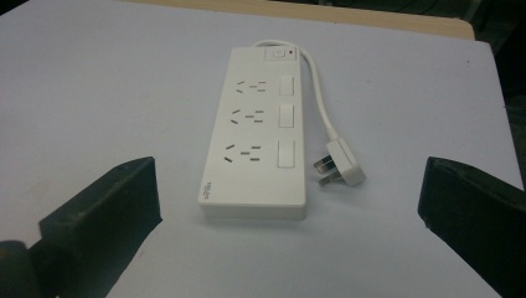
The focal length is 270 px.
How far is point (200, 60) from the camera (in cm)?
37.0
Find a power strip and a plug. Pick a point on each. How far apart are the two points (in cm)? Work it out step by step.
Power strip: at (252, 184), depth ≈ 21.8 cm
Plug: at (340, 159), depth ≈ 21.8 cm
Offset in the image plane ≈ 7.4 cm
Depth offset = 21.8 − 21.8 = 0.0 cm
Straight-line distance = √(offset in the image plane² + depth offset²) = √(7.4² + 0.0²) = 7.4 cm
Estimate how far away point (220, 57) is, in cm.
37.1
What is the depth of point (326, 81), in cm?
32.4
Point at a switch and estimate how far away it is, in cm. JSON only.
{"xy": [285, 145], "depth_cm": 23.8}
